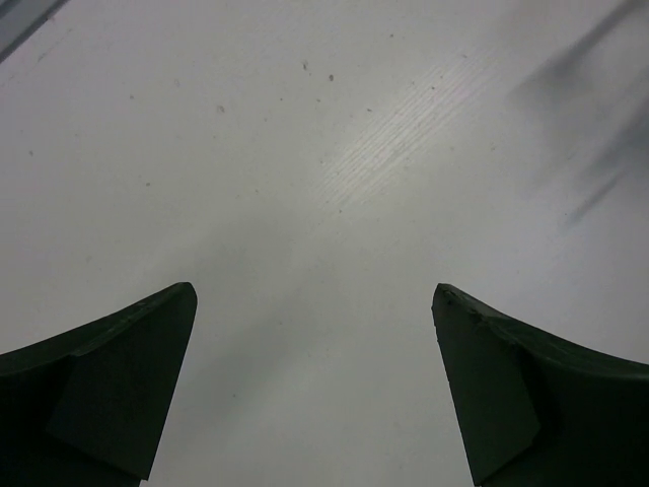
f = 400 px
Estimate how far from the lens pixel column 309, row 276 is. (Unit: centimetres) 39 centimetres
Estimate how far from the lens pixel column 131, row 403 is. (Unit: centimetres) 10 centimetres
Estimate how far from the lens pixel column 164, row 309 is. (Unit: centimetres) 13 centimetres
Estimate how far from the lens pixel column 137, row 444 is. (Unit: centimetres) 11 centimetres
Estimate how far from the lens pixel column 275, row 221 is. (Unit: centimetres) 38 centimetres
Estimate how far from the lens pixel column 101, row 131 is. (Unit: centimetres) 36 centimetres
